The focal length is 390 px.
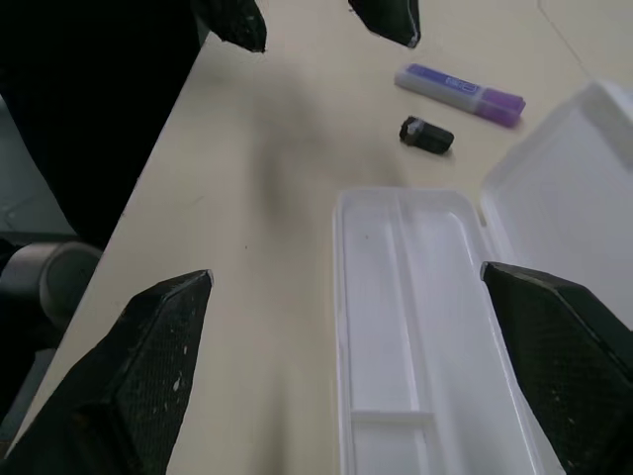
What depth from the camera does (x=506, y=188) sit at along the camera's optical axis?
0.23 m

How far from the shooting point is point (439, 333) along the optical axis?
0.20m

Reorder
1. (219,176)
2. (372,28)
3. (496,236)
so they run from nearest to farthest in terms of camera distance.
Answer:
(372,28)
(496,236)
(219,176)

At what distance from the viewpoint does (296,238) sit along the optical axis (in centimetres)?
23.9

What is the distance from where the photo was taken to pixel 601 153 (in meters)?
0.18

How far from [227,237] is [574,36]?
0.46 metres

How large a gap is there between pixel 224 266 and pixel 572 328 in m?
0.18

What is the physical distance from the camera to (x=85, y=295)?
21.3 centimetres

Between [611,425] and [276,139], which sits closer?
[611,425]

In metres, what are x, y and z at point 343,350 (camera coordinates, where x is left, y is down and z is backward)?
(-0.016, 0.056, -0.195)

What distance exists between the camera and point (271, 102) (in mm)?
325

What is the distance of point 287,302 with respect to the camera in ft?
0.70

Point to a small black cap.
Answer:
[427,134]

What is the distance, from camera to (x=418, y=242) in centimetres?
23.7

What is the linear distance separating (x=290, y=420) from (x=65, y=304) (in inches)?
10.17

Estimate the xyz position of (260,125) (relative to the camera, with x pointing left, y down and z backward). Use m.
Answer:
(0.039, -0.089, -0.307)

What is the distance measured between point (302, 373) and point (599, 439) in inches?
5.59

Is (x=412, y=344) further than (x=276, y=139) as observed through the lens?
No
